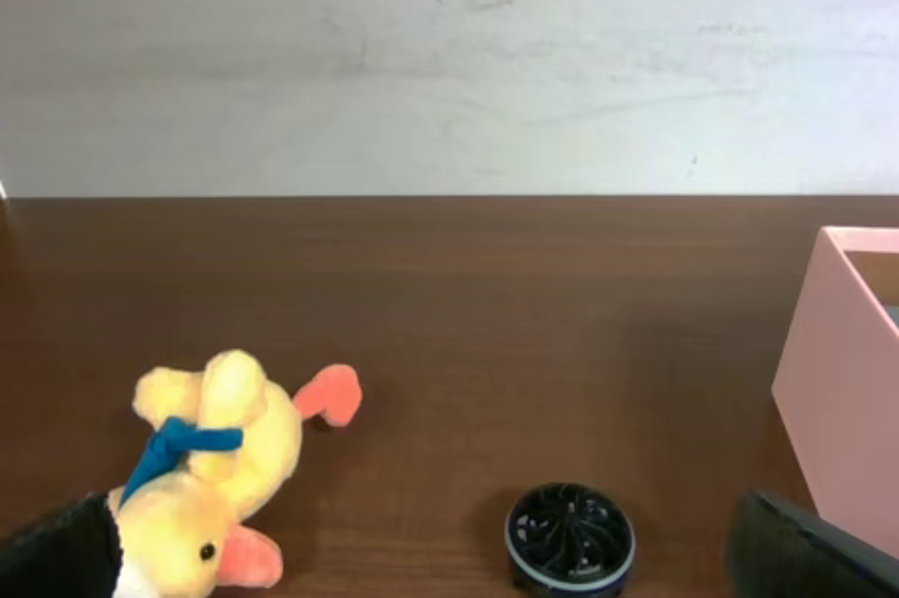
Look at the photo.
gripper tip distance to the plush duck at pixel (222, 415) - 20 cm
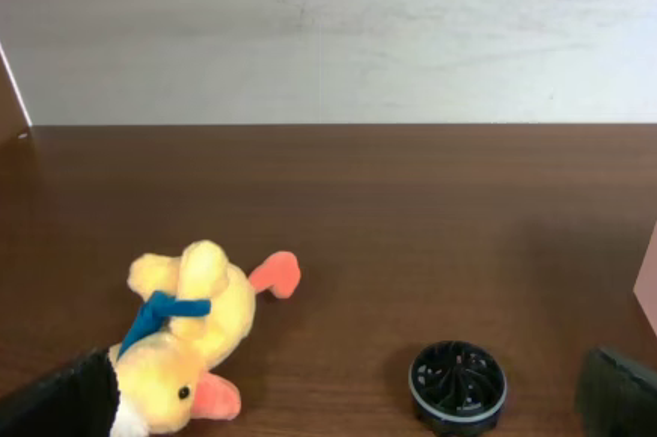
gripper tip distance to the yellow plush duck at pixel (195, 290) - 20 cm
